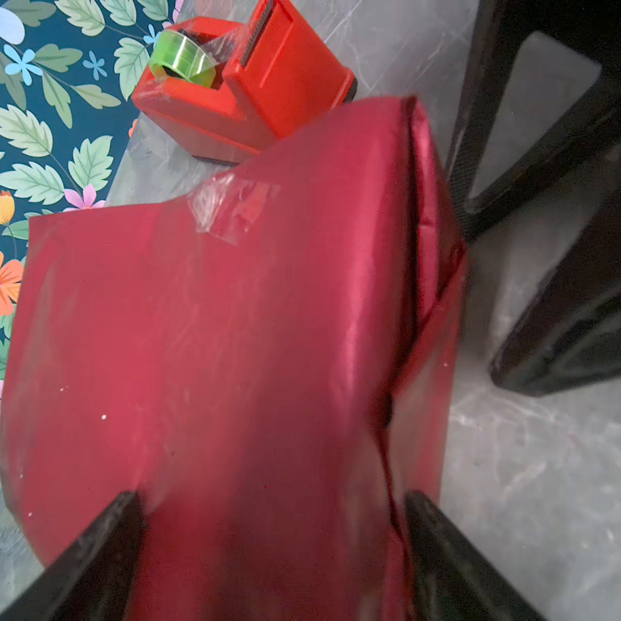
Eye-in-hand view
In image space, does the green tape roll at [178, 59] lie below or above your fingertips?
In the picture, the green tape roll at [178, 59] is above the fingertips.
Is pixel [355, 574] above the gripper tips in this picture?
No.
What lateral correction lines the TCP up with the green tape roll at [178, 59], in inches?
Roughly 2.2 in left.
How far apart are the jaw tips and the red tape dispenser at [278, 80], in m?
I'd put it at 0.176 m.
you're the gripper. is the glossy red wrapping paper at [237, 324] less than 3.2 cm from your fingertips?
No.
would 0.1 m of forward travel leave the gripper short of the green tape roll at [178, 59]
Yes.
